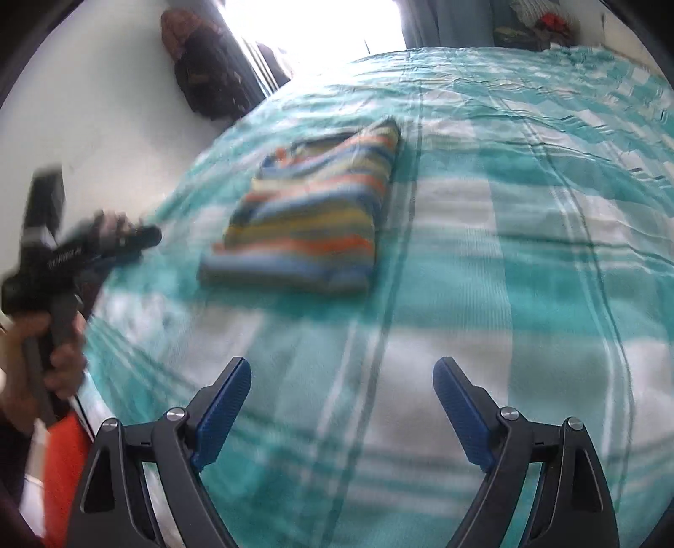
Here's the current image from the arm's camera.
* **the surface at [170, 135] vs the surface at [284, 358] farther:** the surface at [170, 135]
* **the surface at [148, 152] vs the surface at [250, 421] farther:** the surface at [148, 152]
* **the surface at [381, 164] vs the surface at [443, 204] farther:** the surface at [381, 164]
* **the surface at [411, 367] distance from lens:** 5.1in
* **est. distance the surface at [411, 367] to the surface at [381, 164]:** 8.6in
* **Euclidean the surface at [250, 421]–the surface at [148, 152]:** 88.3in
